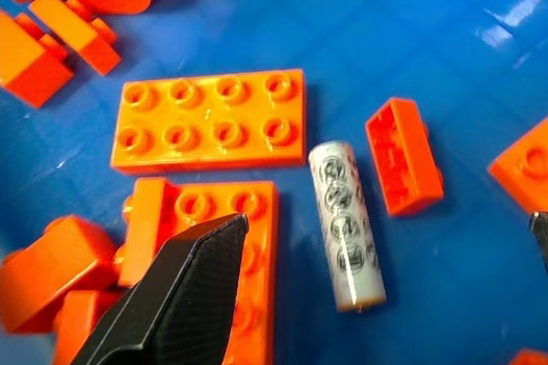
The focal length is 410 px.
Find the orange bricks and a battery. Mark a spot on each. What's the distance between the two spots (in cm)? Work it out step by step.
Orange bricks: at (210, 120), depth: about 13.0 cm
Battery: at (345, 223), depth: about 11.4 cm
Difference in the image plane: about 5.3 cm
Depth difference = 13.0 - 11.4 = 1.6 cm
Straight-line distance = sqrt(difference in the image plane^2 + depth difference^2) = sqrt(5.3^2 + 1.6^2) = 5.5 cm
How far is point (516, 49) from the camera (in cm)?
14.2
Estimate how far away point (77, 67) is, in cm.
15.0
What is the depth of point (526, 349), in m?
0.108
